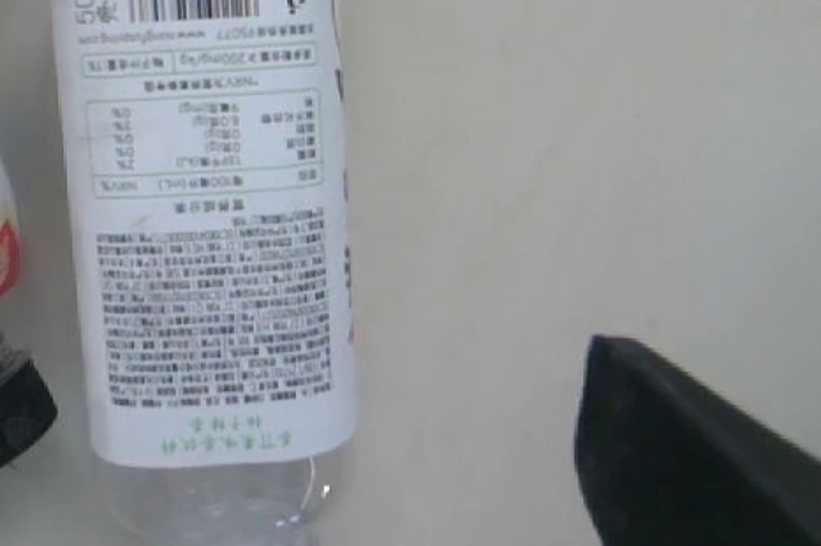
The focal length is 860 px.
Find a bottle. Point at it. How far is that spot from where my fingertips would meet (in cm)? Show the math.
Where the fingertips would meet: pixel (301, 394), depth ≈ 12.0 cm
Bottle: pixel (205, 184), depth ≈ 17.2 cm
Ahead = object depth - fingertip depth = 17.2 - 12.0 = 5.2 cm
Right of the fingertips ≈ -1.8 cm
Down from the fingertips ≈ -2.8 cm
Total distance = sqrt(ahead^2 + right^2 + down^2) = sqrt(5.2^2 + (-1.8)^2 + (-2.8)^2) = 6.2 cm
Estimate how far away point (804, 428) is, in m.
0.25
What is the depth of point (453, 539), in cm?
25.2
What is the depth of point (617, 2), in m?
0.23
